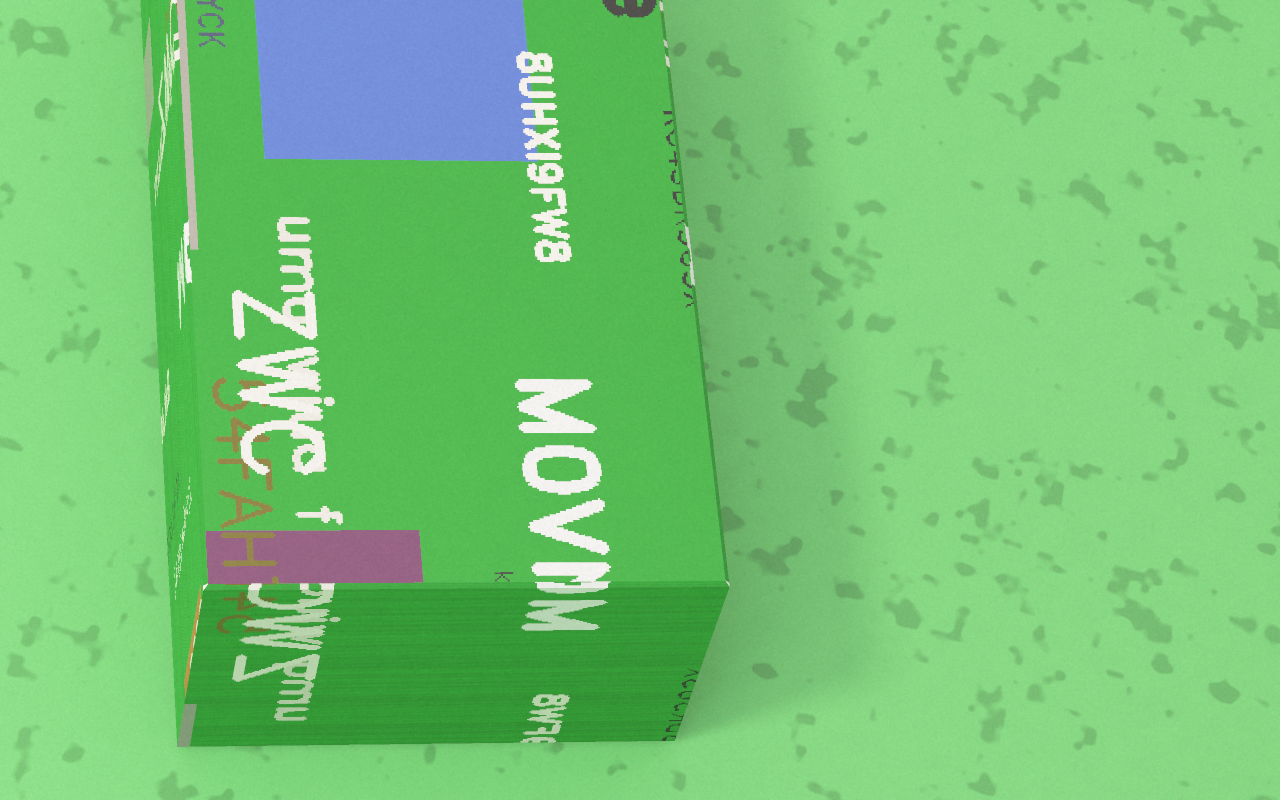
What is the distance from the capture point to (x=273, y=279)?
87.0cm

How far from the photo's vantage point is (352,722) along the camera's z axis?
2.901 feet

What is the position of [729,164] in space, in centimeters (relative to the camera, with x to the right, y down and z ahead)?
(1.8, -4.7, 97.2)

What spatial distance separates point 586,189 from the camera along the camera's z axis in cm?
89.0

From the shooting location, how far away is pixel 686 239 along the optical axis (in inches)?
34.95

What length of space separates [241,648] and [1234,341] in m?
0.226

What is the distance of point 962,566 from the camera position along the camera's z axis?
36.72 inches

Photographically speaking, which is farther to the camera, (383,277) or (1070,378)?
(1070,378)

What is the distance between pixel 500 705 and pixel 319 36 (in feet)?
0.418

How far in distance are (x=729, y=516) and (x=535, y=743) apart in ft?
0.207

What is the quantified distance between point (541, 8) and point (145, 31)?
3.62 inches

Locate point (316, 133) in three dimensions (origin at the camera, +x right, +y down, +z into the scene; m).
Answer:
(-0.059, -0.048, 0.887)

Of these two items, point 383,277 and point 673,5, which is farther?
point 673,5

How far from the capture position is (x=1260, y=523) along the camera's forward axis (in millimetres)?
948

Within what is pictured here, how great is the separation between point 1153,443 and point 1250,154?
75mm

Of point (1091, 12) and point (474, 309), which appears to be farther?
point (1091, 12)

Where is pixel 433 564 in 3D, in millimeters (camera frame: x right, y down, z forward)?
(-36, 28, 845)

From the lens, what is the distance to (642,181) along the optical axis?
2.929 feet

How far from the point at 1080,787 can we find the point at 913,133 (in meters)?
0.147

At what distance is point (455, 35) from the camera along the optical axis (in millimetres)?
903

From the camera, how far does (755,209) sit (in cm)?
96.8
